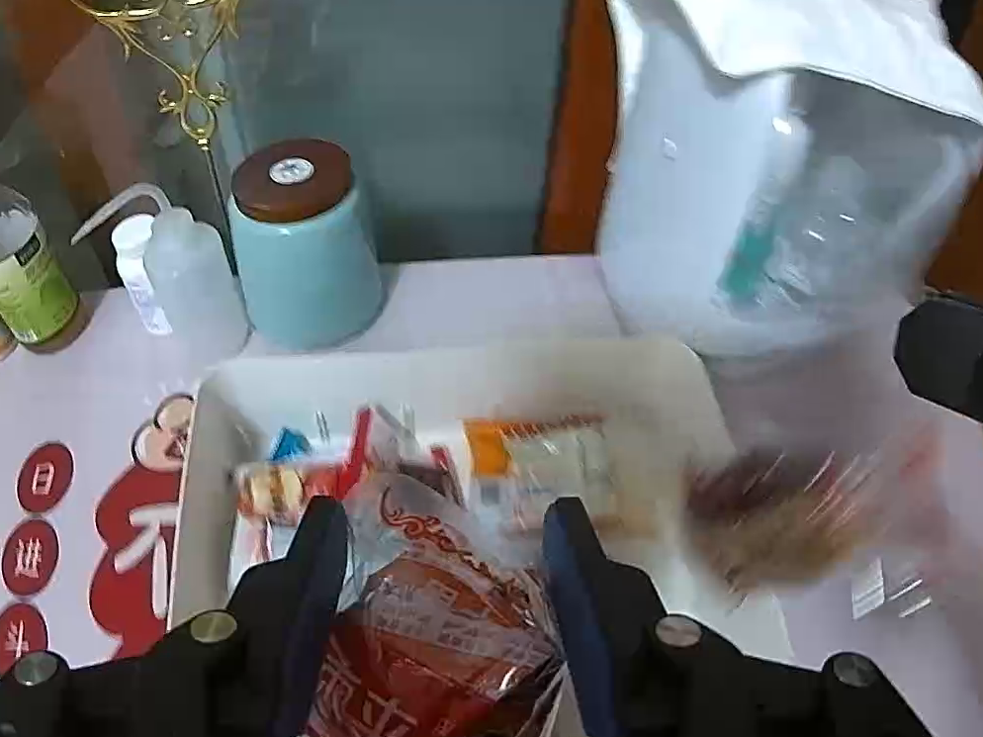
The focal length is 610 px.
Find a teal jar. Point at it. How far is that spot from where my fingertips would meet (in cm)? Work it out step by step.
Where the fingertips would meet: pixel (434, 519), depth ≈ 13.1 cm
Teal jar: pixel (300, 229), depth ≈ 38.8 cm
Ahead = object depth − fingertip depth = 38.8 − 13.1 = 25.7 cm
Right of the fingertips ≈ -8.9 cm
Down from the fingertips ≈ -12.1 cm
Distance = √(ahead² + right² + down²) = √(25.7² + (-8.9)² + (-12.1)²) = 29.8 cm
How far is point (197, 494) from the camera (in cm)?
32.1
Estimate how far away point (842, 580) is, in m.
0.349
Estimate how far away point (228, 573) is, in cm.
33.5
